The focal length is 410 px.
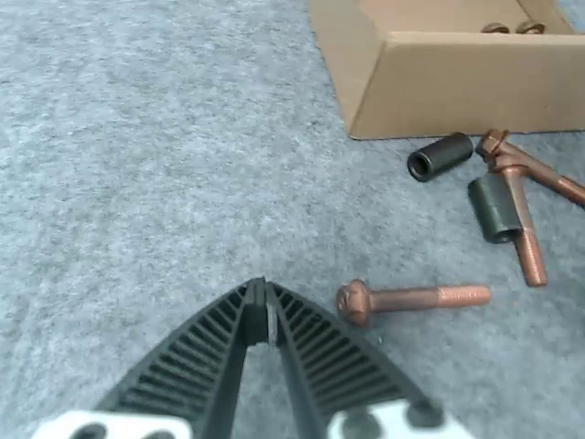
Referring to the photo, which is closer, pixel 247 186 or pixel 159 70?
pixel 247 186

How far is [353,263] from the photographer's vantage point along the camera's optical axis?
0.656ft

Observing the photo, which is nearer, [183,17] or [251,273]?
[251,273]

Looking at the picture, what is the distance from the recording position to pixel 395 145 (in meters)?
0.245

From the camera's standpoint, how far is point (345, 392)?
8.1cm

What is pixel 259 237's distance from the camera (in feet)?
0.657

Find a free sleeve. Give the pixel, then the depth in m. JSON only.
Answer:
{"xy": [441, 155], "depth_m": 0.225}

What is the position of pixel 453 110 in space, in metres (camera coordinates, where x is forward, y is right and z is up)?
(0.234, 0.092, 0.062)

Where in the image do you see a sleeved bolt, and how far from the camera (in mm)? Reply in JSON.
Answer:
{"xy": [501, 208], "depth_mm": 212}

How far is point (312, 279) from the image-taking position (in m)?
0.193

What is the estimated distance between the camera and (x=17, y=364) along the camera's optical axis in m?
0.158

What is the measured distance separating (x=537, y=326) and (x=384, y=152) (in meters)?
0.119

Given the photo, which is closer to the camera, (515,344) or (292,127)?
(515,344)

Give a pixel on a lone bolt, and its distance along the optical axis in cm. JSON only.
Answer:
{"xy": [411, 300], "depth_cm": 18.5}

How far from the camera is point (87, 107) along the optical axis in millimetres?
226

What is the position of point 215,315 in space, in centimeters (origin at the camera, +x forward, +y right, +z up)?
(10.8, -2.0, -2.5)

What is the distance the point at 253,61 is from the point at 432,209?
14.5cm

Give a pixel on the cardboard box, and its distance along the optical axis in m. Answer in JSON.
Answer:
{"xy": [457, 82], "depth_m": 0.215}

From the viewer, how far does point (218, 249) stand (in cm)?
19.4

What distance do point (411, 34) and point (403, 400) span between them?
0.544 ft

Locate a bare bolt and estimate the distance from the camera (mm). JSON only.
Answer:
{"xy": [544, 178], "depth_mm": 239}

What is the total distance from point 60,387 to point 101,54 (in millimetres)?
188
